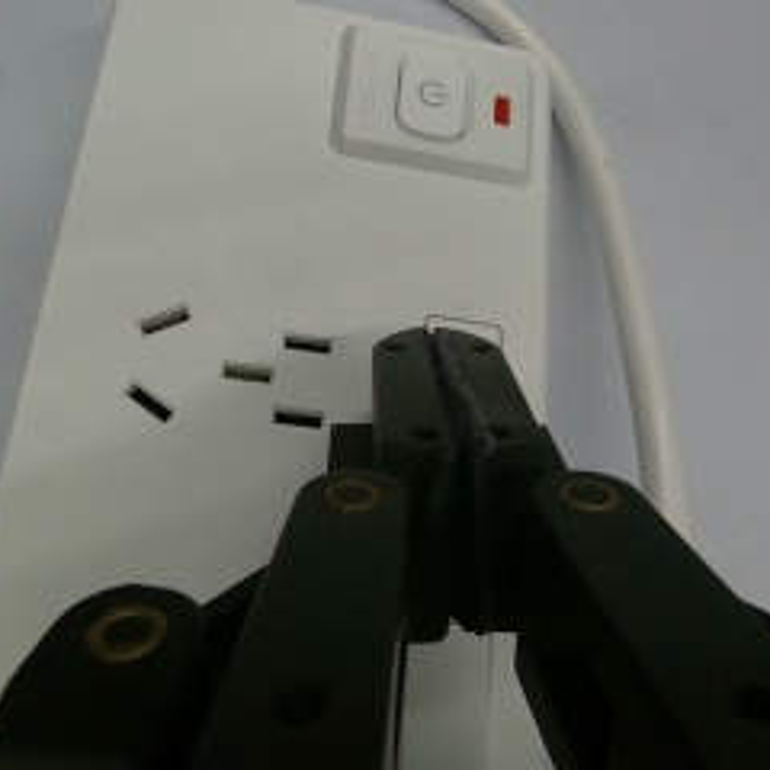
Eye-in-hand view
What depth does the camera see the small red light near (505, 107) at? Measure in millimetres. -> 134 mm from the camera.
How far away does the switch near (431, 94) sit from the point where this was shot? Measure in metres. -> It's roughly 0.13 m from the lens.
